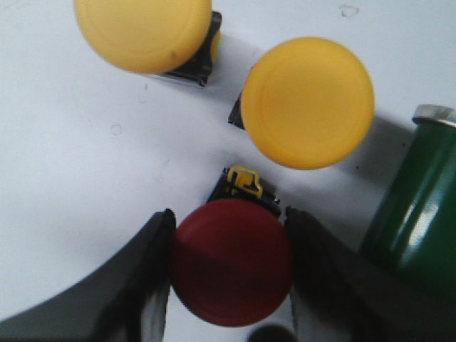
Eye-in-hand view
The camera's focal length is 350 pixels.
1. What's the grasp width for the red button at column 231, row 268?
approx. 4 centimetres
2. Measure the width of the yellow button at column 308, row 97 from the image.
approx. 4 centimetres
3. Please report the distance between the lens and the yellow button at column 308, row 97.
approx. 10 centimetres
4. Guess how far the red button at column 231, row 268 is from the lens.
approx. 11 centimetres
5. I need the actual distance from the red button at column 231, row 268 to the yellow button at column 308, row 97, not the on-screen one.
approx. 6 centimetres
